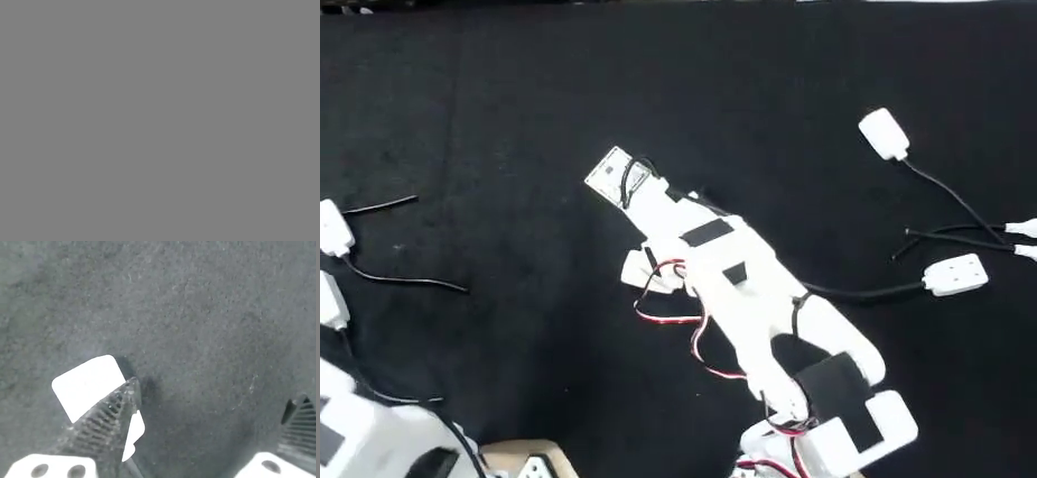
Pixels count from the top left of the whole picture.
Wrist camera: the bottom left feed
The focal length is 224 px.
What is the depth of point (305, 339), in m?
0.148
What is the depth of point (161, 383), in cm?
13.5
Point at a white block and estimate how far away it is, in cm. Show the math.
Location: (88, 385)
Edges: (60, 402), (119, 368)
Size in the image = sqrt((119 - 60)^2 + (402 - 368)^2) = 68 px
Actual size ≈ 3.7 cm
Distance from the camera = focal length * actual size / size in the image = 224 * 3.7 / 68 = 12.2 cm
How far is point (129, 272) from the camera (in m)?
0.126
